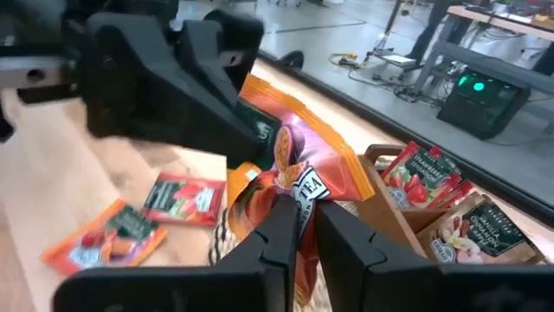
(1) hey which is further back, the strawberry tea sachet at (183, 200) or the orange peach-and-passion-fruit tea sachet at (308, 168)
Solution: the strawberry tea sachet
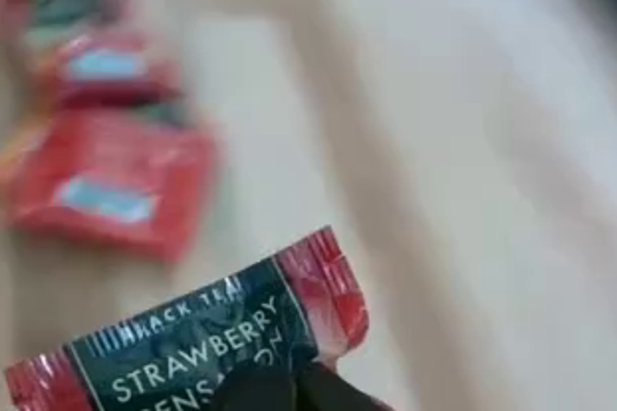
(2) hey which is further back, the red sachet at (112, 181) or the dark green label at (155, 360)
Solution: the red sachet
